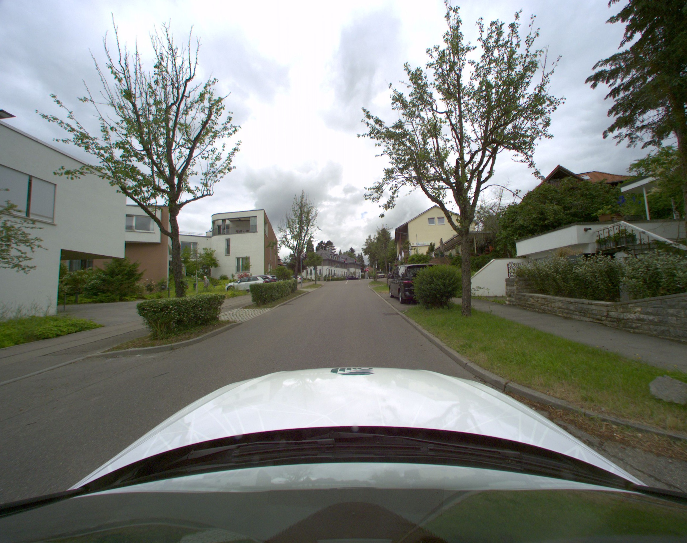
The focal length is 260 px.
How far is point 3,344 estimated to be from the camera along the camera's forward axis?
6.59m

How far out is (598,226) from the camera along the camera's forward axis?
10577 mm

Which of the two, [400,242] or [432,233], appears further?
[400,242]

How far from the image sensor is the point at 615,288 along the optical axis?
688cm

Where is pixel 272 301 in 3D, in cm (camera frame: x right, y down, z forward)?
(-440, 181, 1484)

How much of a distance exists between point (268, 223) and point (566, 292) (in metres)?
42.4

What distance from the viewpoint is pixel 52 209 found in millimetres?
11856

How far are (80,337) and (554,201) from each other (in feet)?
78.2

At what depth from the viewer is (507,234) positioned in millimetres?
16937

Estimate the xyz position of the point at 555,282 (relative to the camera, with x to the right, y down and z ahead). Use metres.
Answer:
(6.80, 0.41, 8.45)

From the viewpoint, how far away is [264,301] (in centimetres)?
1391

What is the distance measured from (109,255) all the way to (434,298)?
17517mm

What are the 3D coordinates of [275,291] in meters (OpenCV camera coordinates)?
(-4.36, 1.28, 15.41)

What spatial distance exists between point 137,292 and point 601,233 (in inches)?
1200

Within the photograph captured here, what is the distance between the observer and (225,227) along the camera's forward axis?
141 ft

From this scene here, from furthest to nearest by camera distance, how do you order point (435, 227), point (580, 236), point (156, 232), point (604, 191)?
point (435, 227) > point (156, 232) > point (604, 191) > point (580, 236)

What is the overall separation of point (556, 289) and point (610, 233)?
454 centimetres

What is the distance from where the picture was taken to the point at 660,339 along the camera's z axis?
16.5 ft

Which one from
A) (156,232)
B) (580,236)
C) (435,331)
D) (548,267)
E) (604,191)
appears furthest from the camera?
(156,232)

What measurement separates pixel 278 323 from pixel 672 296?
31.1ft

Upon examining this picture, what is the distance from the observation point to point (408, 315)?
8463 mm

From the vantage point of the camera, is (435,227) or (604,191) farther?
(435,227)

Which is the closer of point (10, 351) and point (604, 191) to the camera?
point (10, 351)
